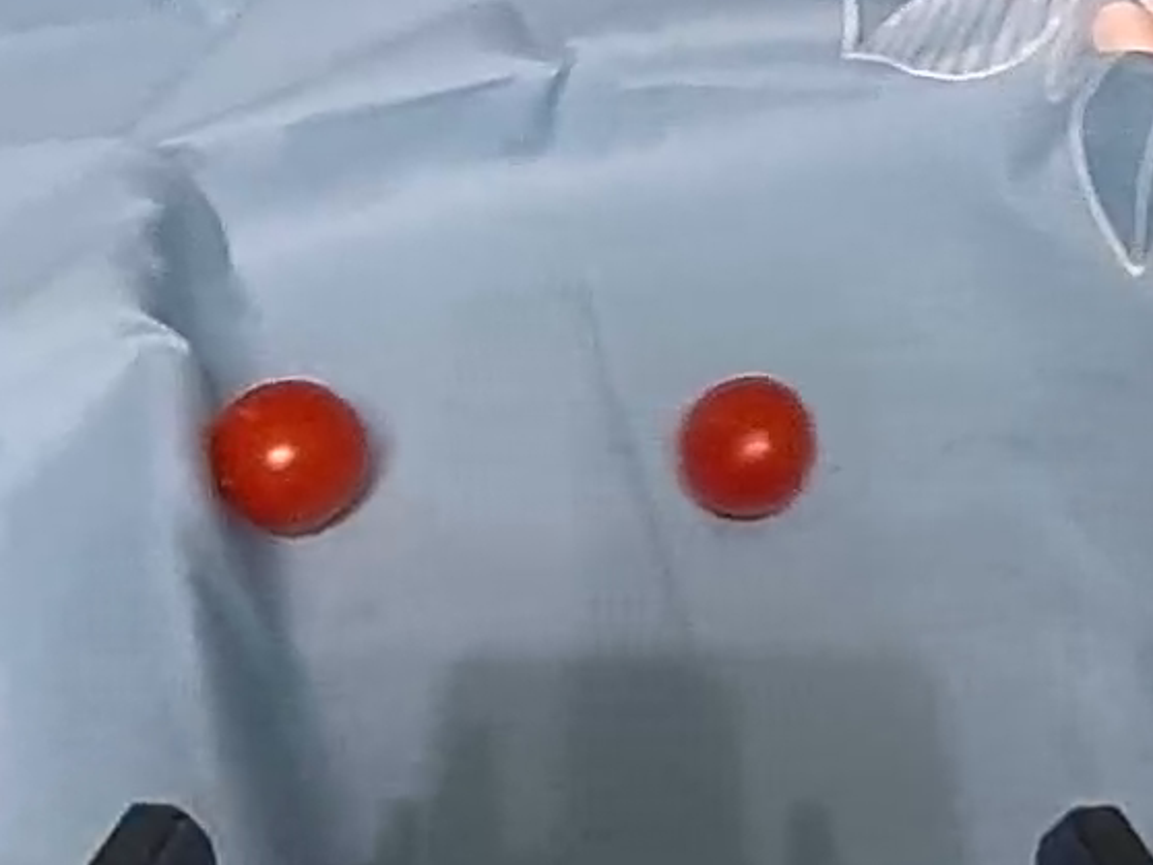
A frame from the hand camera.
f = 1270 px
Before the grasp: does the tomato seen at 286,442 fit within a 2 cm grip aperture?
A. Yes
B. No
B

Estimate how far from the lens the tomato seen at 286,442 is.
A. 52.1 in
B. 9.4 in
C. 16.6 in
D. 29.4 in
B

